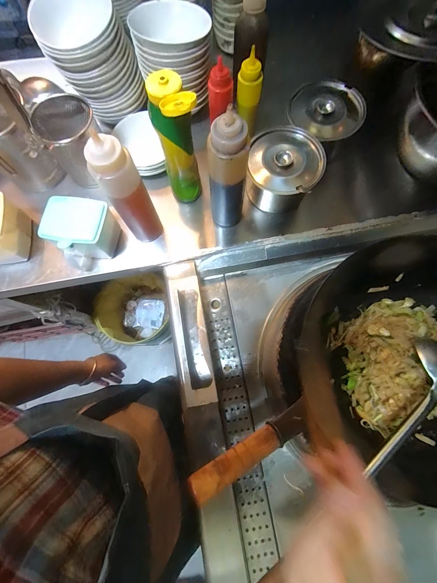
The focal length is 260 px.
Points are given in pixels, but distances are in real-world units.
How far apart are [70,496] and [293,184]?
21.42 inches

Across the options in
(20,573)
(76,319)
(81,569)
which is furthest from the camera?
(76,319)

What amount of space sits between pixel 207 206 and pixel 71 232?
280mm

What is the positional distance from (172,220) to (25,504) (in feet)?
1.663

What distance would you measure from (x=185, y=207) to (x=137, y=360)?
932 millimetres

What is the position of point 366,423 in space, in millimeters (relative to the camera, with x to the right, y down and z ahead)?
(250, 222, 442)

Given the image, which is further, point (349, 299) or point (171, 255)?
point (171, 255)

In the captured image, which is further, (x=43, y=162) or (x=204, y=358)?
(x=43, y=162)

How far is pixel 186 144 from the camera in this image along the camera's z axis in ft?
1.515

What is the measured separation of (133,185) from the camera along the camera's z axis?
410 mm

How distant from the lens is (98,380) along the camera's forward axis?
0.607 metres

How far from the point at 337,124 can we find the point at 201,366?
566 millimetres

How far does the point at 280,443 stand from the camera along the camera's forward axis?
1.142 feet

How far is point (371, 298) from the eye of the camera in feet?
1.612

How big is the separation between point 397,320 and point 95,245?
57.3cm

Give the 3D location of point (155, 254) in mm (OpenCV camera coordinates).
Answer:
(-134, -78, 558)

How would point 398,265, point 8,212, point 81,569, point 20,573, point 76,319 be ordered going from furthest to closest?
point 76,319 > point 8,212 > point 398,265 > point 81,569 > point 20,573

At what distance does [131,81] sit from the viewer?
0.557m

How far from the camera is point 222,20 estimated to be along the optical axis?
62.5 centimetres

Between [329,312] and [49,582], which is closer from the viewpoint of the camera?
[49,582]

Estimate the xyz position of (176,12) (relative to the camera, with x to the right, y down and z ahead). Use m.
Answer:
(-0.087, -0.576, 0.540)

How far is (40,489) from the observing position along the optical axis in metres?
0.202

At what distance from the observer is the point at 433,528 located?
1.514 ft
